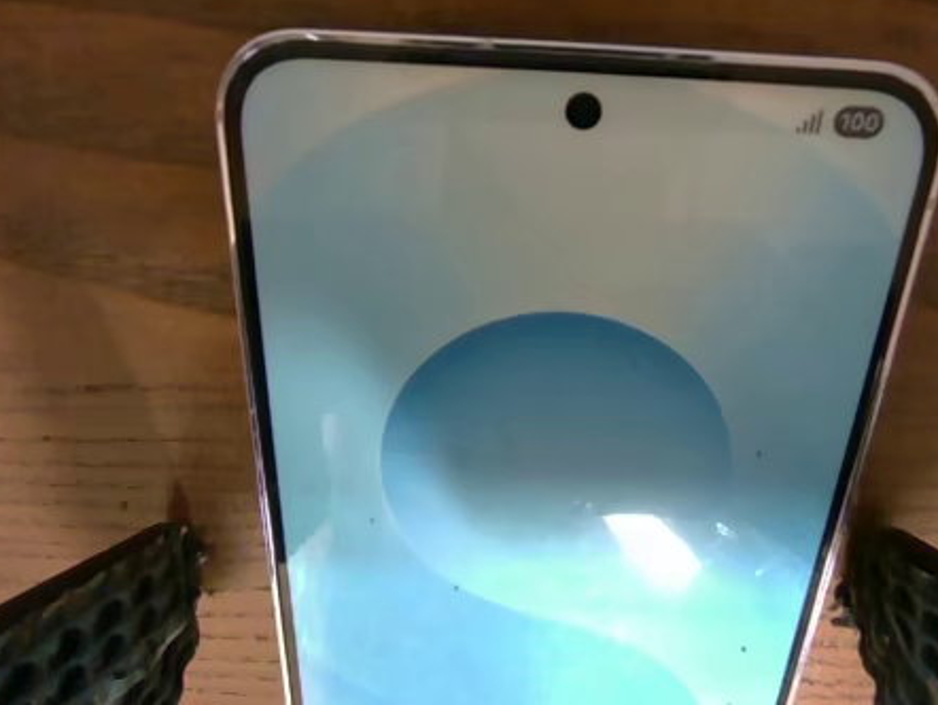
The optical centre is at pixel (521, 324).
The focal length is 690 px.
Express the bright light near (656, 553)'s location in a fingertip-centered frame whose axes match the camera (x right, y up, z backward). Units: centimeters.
(1.8, 0.5, 0.9)

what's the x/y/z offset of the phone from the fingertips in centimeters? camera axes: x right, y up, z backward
(0.6, 4.2, 2.4)

